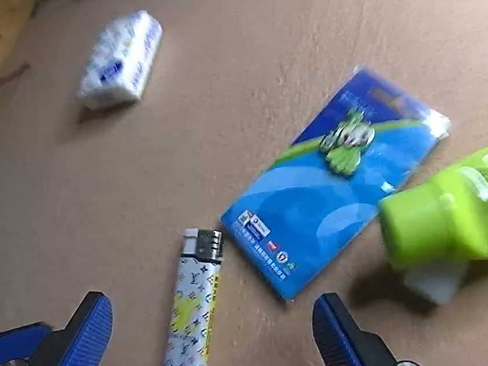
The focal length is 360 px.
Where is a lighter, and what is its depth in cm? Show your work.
Location: (201, 258)
Opposite edges: (173, 308), (212, 313)
Size in the image = √((212 - 173)² + (313 - 308)²) = 39 px
Physical size ≈ 2.0 cm
Distance = focal length · physical size / size in the image = 360 · 2.0 / 39 = 18.5 cm
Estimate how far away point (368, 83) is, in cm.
15.8
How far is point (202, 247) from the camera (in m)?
0.179
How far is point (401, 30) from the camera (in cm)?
16.1
